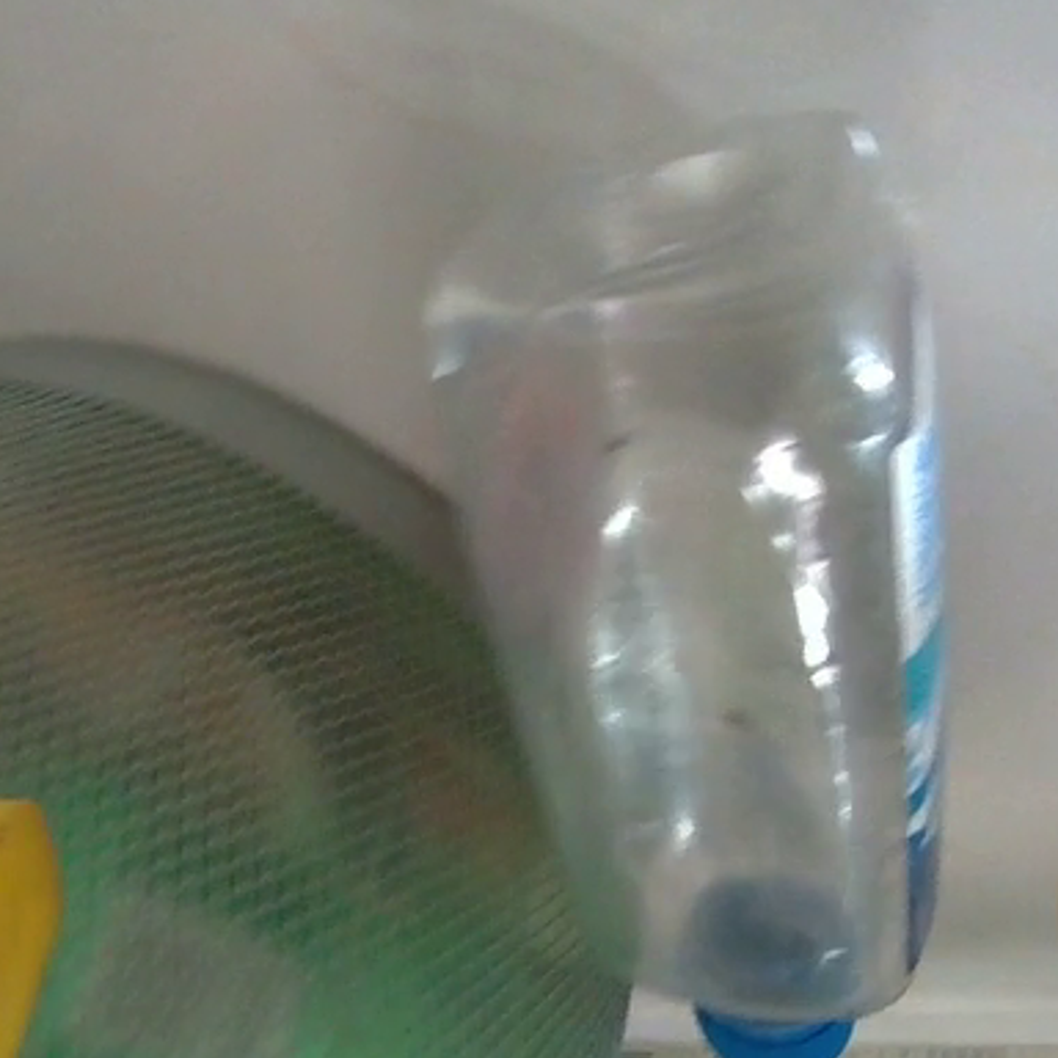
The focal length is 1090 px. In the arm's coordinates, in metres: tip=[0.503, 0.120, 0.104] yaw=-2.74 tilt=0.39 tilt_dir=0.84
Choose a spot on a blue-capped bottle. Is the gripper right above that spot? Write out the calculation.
Blue-capped bottle: at (684, 356)
Spot straight below the gripper: (658, 642)
Gap right in the image ≈ -0.001 m
Gap up in the image ≈ 0.033 m
Image right, in the arm's axes = (cos(yaw), sin(yaw)) = (cos(-2.74), sin(-2.74)) = (-0.920, -0.391)
Image up, in the arm's axes = (-sin(yaw), cos(yaw)) = (0.391, -0.920)
Move = gap right × image right + gap up × image up = -0.001 × (-0.920, -0.391) + 0.033 × (0.391, -0.920) = (0.014, -0.030) m
Target = tip + move = (0.503, 0.120) + (0.014, -0.030) = (0.517, 0.090) m
Distance to move = √(0.014² + (-0.030)²) = 0.033 m
Lined up (within 0.02 m)? 0.033 ≥ 0.02, so no
